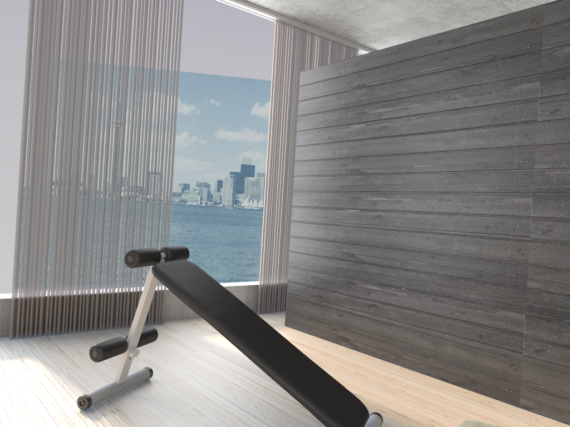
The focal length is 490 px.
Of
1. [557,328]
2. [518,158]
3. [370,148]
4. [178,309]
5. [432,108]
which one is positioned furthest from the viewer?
[178,309]

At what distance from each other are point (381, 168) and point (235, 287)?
1.82 m

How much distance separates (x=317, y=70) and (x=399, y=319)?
6.73 ft

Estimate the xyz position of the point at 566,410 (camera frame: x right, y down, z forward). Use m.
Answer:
(1.39, 0.97, 2.43)

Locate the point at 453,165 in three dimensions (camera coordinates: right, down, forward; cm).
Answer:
(102, -29, 298)

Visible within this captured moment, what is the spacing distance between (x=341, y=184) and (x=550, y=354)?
178cm

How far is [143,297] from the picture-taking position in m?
2.39

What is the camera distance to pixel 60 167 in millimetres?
3427

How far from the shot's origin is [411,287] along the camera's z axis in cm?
318

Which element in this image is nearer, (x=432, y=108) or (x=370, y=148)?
(x=432, y=108)

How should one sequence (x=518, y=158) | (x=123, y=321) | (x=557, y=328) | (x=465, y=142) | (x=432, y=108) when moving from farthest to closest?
1. (x=123, y=321)
2. (x=432, y=108)
3. (x=465, y=142)
4. (x=518, y=158)
5. (x=557, y=328)

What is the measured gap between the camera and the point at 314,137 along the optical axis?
397 centimetres

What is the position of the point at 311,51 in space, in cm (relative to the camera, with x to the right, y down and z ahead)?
(26, -158, 482)

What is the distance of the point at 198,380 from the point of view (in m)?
2.72

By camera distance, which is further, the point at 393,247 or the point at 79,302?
the point at 79,302

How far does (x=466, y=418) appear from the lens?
7.96 ft

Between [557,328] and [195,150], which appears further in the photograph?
[195,150]

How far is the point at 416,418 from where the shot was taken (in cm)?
238

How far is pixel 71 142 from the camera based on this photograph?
11.4ft

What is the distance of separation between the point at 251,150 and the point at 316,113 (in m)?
29.6

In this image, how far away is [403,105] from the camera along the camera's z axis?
330cm

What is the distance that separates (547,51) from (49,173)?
3.15m

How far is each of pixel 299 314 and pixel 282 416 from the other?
1707 mm
